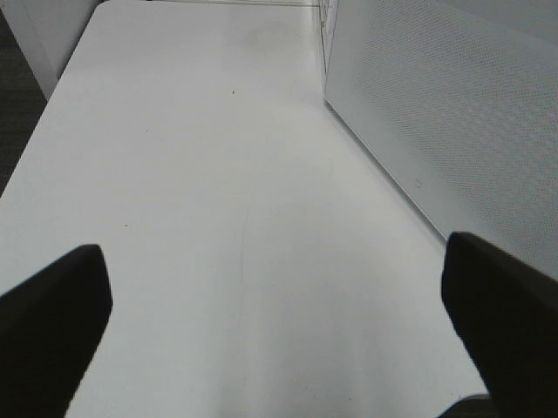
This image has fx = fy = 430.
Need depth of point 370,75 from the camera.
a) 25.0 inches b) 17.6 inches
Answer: b
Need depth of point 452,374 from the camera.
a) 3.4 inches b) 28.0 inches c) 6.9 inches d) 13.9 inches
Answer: d
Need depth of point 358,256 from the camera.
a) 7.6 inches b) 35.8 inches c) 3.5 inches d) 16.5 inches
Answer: d
